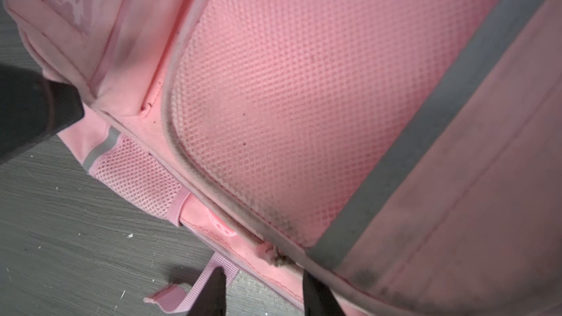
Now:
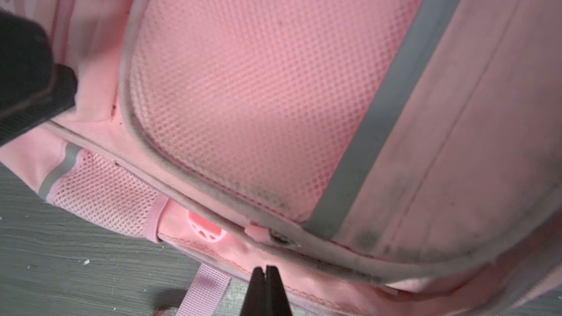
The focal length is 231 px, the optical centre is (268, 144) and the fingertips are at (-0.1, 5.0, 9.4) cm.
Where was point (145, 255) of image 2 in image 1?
[184, 235]
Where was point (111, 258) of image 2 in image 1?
[152, 235]
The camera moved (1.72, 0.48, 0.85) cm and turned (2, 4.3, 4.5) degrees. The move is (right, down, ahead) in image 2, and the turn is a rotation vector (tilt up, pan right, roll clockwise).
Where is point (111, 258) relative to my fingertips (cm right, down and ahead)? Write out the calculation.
Match in image 1: (152, 235)
Lens distortion: small
Without the rotation = (152, 235) rotated by (-2, -4.3, -4.5) degrees = (136, 259)
Shift in x = 136 - 111 = 25 px
Pixels from centre = 136 - 268 = -132 px
Depth = (focal length * move right - pixels from centre * move ahead) / shift = (231 * 1.72 - (-132) * 0.85) / 25 = (397.32 - (-112.2)) / 25 = 509.52 / 25 = 20.4 cm
Right of the camera: about -13.9 cm
Down from the camera: about 9.4 cm
From the fingertips = (right, down, depth) - fingertips = (-13.9, 9.4, 20.4) - (-0.1, 5.0, 9.4) = (-13.8, 4.4, 11.0) cm
Between the fingers? no
